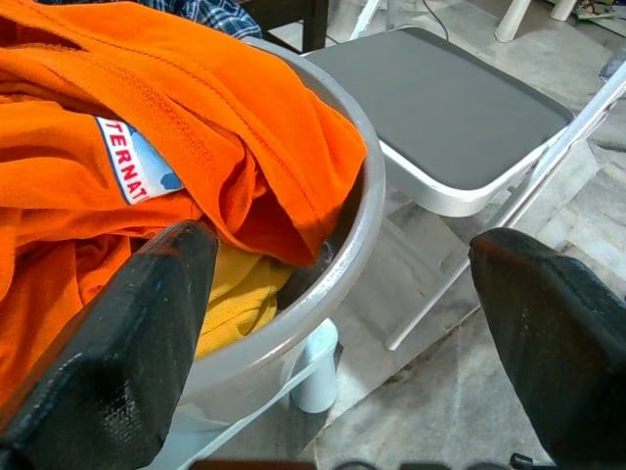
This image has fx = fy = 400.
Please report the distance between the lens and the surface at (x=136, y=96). Looks like 6.6 in.
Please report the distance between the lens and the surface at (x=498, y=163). Looks like 21.7 in.
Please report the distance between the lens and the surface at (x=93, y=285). Looks like 6.5 in.
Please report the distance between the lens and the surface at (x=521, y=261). Looks like 3.1 in.
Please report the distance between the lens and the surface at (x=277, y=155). Looks like 8.3 in.
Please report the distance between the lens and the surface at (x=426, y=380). Looks like 31.9 in.
